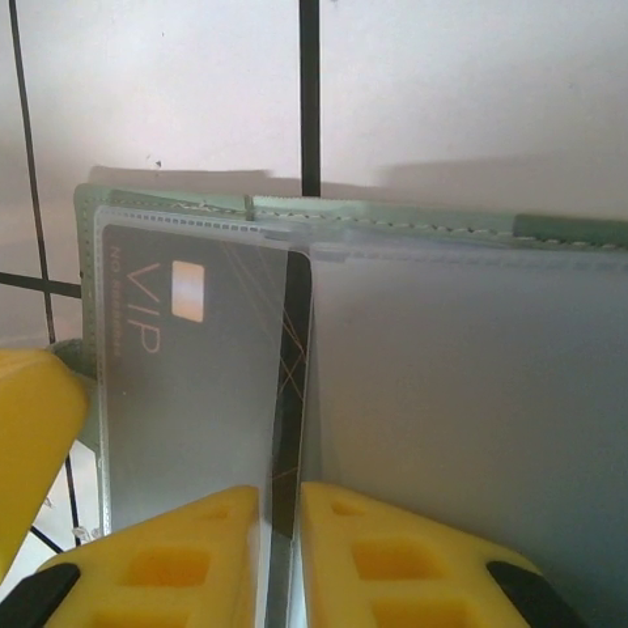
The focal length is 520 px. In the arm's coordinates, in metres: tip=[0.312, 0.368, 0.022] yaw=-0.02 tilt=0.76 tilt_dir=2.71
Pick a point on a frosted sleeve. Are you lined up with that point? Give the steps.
Frosted sleeve: at (493, 418)
Going straight down, the gripper lands at: (296, 501)
Gap right in the picture ~ 0.034 m
Gap up in the picture ~ 0.024 m
Picture right, in the arm's axes = (cos(yaw), sin(yaw)) = (cos(-0.02), sin(-0.02)) = (1.000, -0.020)
Picture up, in the arm's axes = (-sin(yaw), cos(yaw)) = (0.020, 1.000)
Move = gap right * picture right + gap up * picture up = 0.034 * (1.000, -0.020) + 0.024 * (0.020, 1.000) = (0.034, 0.023) m
Goal = tip + move = (0.312, 0.368) + (0.034, 0.023) = (0.346, 0.391) m
Length of the move = sqrt(0.034**2 + 0.023**2) = 0.041 m
Lined up (within 0.02 m)? 0.041 >= 0.02, so no
